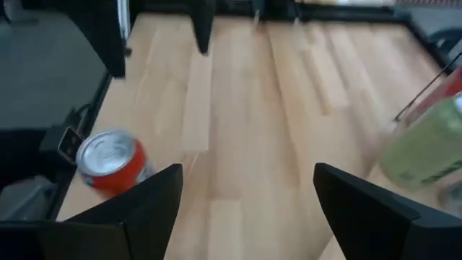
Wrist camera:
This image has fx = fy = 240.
- Someone behind the camera has a finger on the red can at x=114, y=165. Should I tell them to slide it right or left to reach the green can at x=421, y=157?
A: left B: right
- B: right
- If the red can at x=114, y=165 stays put and the green can at x=421, y=157 is nudged sideways toward it, is the green can at x=421, y=157 nudged left or right?
A: right B: left
- B: left
